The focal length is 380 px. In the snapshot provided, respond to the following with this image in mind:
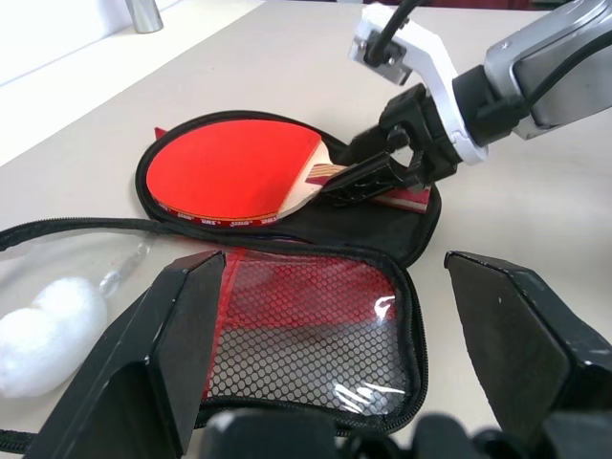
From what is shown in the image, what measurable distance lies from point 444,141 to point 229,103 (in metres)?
0.284

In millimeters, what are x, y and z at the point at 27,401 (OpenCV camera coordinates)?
(-145, 88, 194)

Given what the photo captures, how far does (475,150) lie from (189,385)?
21.1cm

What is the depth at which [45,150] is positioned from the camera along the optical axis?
0.391 meters

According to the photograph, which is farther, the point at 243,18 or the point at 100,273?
the point at 243,18

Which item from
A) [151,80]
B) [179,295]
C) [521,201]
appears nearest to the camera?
[179,295]

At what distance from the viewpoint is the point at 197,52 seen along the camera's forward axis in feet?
1.898

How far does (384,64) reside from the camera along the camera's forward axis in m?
0.229

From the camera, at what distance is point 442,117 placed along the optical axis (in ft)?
0.726

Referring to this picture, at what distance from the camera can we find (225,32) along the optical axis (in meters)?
0.635

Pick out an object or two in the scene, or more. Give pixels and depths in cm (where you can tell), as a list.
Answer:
- table tennis paddle [229, 172]: 31.8 cm
- case [401, 224]: 28.1 cm
- black mesh pocket [316, 335]

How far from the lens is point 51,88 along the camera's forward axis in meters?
0.510

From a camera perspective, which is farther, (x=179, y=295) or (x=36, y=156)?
(x=36, y=156)

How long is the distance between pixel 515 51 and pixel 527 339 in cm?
19.1

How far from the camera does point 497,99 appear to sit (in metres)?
0.212

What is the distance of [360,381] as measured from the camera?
183 millimetres

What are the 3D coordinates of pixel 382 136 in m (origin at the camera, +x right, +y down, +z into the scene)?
(0.053, -0.066, 0.259)

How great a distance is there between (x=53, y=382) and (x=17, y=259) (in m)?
0.136
